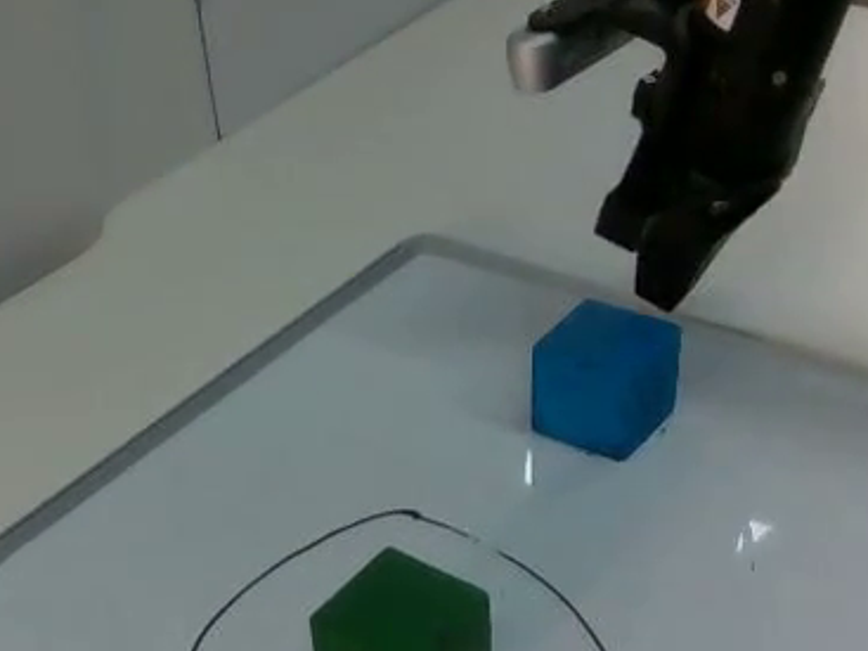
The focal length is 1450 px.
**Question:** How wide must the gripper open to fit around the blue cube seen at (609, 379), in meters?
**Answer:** Roughly 0.071 m.

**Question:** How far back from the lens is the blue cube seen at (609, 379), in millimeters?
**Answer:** Somewhere near 642 mm.

